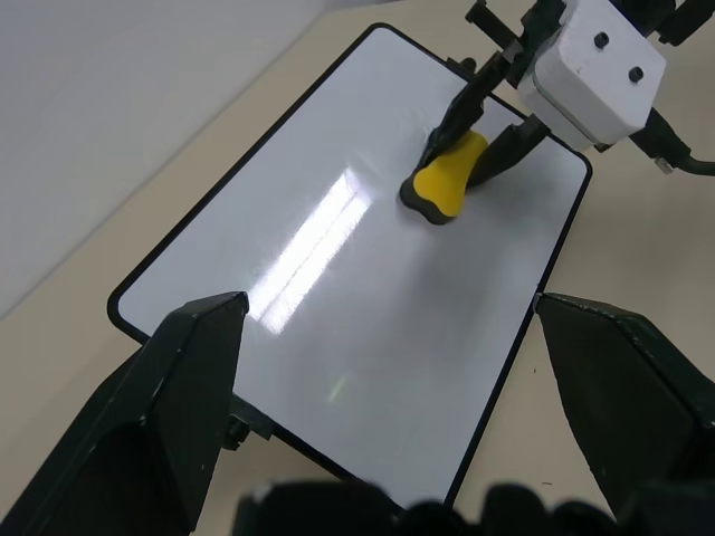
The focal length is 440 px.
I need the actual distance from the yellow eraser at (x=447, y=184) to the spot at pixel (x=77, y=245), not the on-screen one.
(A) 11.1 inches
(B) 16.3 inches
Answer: A
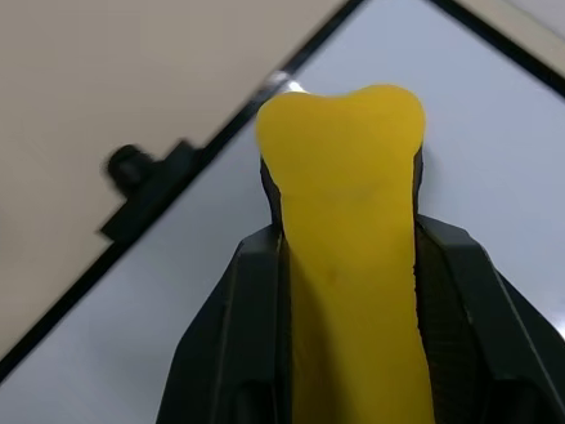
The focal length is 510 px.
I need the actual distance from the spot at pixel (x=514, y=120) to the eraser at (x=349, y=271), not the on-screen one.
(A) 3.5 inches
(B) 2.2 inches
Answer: B
